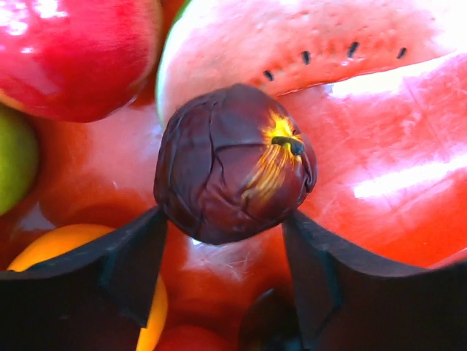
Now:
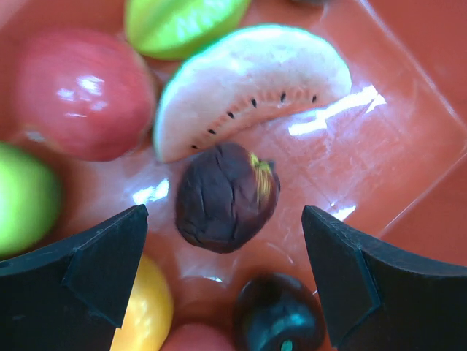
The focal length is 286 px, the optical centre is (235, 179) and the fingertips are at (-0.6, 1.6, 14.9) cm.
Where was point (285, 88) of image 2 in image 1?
[359, 33]
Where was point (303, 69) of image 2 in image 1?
[396, 2]
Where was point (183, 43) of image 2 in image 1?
out of view
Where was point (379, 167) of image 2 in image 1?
out of view
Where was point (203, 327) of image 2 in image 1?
[199, 329]
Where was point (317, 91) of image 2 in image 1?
[409, 41]
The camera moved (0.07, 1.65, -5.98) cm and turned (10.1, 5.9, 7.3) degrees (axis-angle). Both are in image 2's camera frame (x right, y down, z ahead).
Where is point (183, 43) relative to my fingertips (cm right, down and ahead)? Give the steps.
In image 1: out of view, so can't triangulate
Estimated depth ≈ 17.5 cm
Right of the camera = (x − centre x) × depth ÷ focal length = (183 − 235) × 17.5 ÷ 286 = -3.2 cm
Down from the camera = (y − centre y) × depth ÷ focal length = (43 − 179) × 17.5 ÷ 286 = -8.3 cm
Offset = (right, down, depth) − fingertips = (-3.2, -8.3, 17.5) − (-0.6, 1.6, 14.9) = (-2.6, -9.9, 2.6) cm
Between the fingers? no
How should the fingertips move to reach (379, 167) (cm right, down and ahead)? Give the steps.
In image 1: out of view, so can't triangulate
Estimated depth ≈ 22.5 cm
Right of the camera = (x − centre x) × depth ÷ focal length = (379 − 235) × 22.5 ÷ 286 = 11.3 cm
Down from the camera = (y − centre y) × depth ÷ focal length = (167 − 179) × 22.5 ÷ 286 = -0.9 cm
Offset = (right, down, depth) − fingertips = (11.3, -0.9, 22.5) − (-0.6, 1.6, 14.9) = (11.9, -2.5, 7.6) cm
Between the fingers? no
